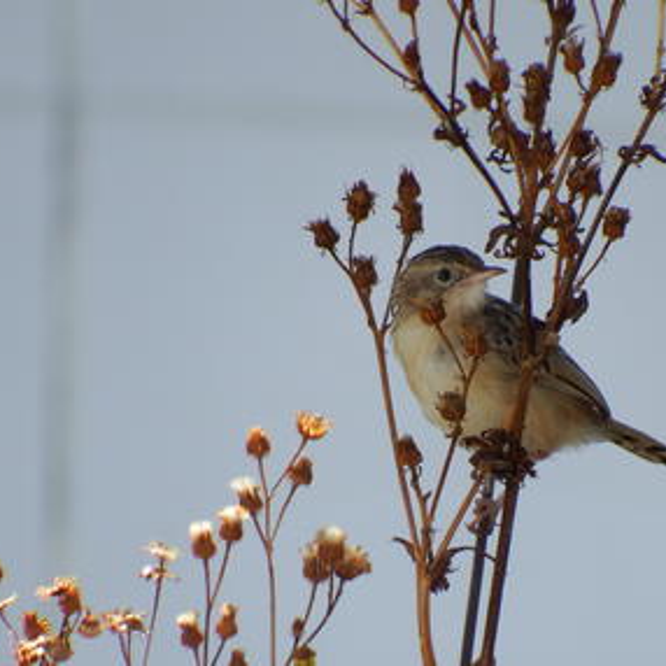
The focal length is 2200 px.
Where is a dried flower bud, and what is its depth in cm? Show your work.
Location: (536, 94)
Endpoints: (534, 124), (536, 64)
Apparent size = √((536 − 534)² + (124 − 64)²) = 60 px
True size ≈ 1.6 cm
Depth = focal length × true size ÷ apparent size = 2200 × 1.6 ÷ 60 = 58.7 cm
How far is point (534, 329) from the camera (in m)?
0.59
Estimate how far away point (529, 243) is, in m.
0.59
